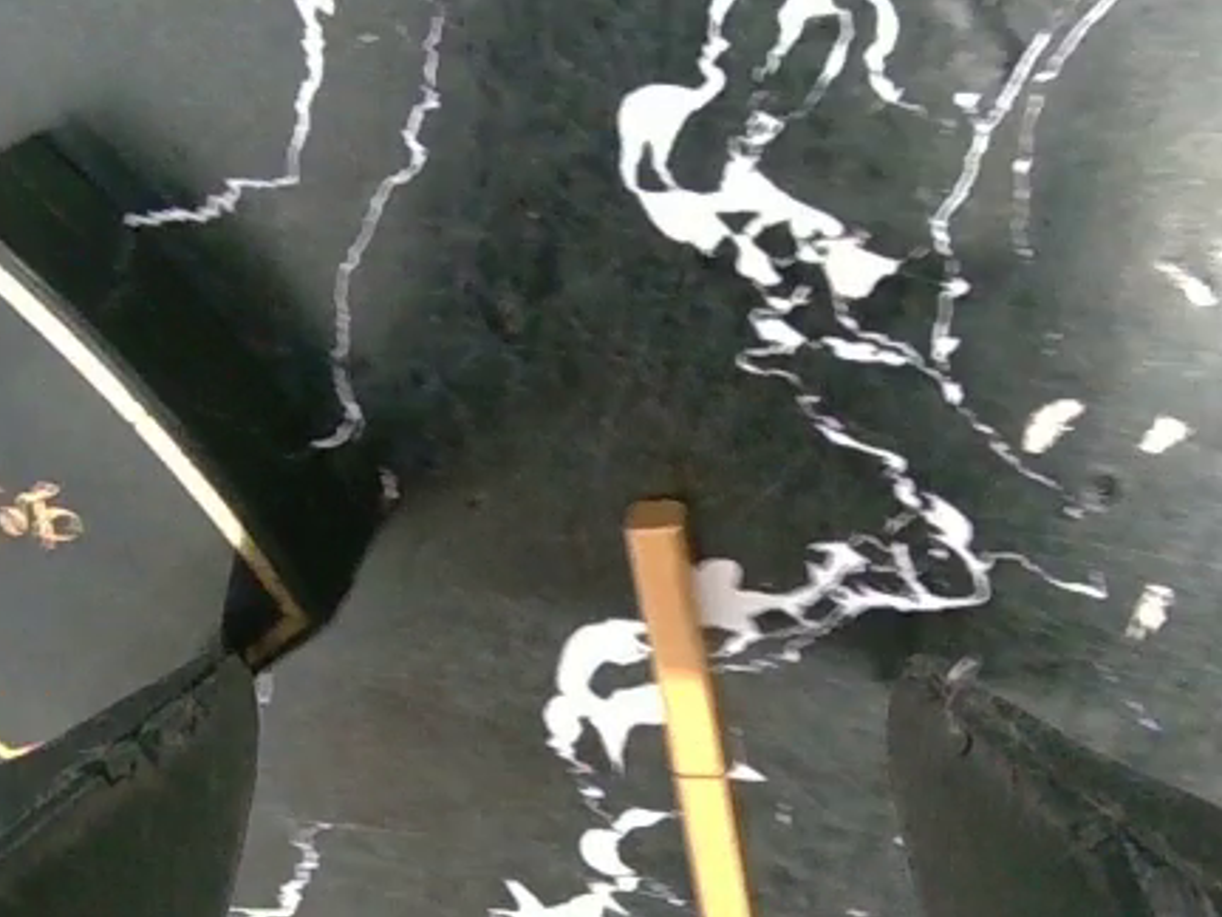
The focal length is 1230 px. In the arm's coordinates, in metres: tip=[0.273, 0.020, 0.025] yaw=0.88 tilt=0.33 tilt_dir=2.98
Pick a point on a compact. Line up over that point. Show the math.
Compact: pixel (7, 442)
Going straight down, the gripper lands at: (585, 617)
Offset right in the image ≈ -0.062 m
Offset up in the image ≈ 0.031 m
Image right, in the arm's axes = (cos(yaw), sin(yaw)) = (cos(0.88), sin(0.88)) = (0.637, 0.771)
Image up, in the arm's axes = (-sin(yaw), cos(yaw)) = (-0.771, 0.637)
Move = offset right × image right + offset up × image up = -0.062 × (0.637, 0.771) + 0.031 × (-0.771, 0.637) = (-0.063, -0.028) m
Target = tip + move = (0.273, 0.020) + (-0.063, -0.028) = (0.210, -0.008) m
Length of the move = √((-0.063)² + (-0.028)²) = 0.069 m
Lined up already (within 0.02 m)? 0.069 ≥ 0.02, so no
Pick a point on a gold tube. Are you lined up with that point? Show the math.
Gold tube: pixel (657, 516)
Going straight down, the gripper lands at: (585, 617)
Offset right in the image ≈ 0.009 m
Offset up in the image ≈ 0.018 m
Image right, in the arm's axes = (cos(yaw), sin(yaw)) = (cos(0.88), sin(0.88)) = (0.637, 0.771)
Image up, in the arm's axes = (-sin(yaw), cos(yaw)) = (-0.771, 0.637)
Move = offset right × image right + offset up × image up = 0.009 × (0.637, 0.771) + 0.018 × (-0.771, 0.637) = (-0.008, 0.018) m
Target = tip + move = (0.273, 0.020) + (-0.008, 0.018) = (0.265, 0.038) m
Length of the move = √((-0.008)² + 0.018²) = 0.01970 m
Lined up (within 0.02 m)? 0.01970 < 0.02, so yes
